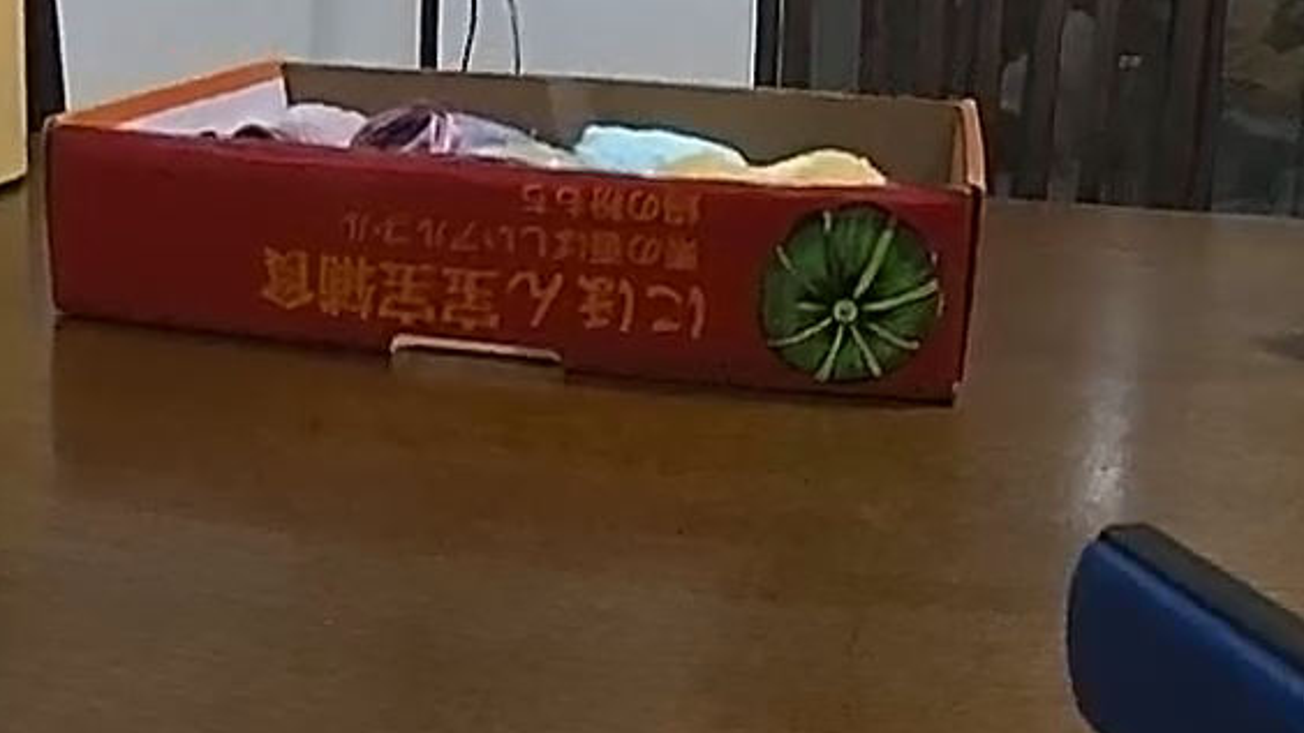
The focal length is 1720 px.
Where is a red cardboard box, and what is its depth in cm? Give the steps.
Location: (271, 241)
Opposite edges: (48, 190), (975, 253)
Apparent size = √((975 − 48)² + (253 − 190)²) = 929 px
Real size ≈ 32.0 cm
Depth = focal length × real size ÷ apparent size = 1720 × 32.0 ÷ 929 = 59.2 cm
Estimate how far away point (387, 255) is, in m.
0.570
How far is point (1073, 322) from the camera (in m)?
0.642
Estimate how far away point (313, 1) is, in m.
2.310
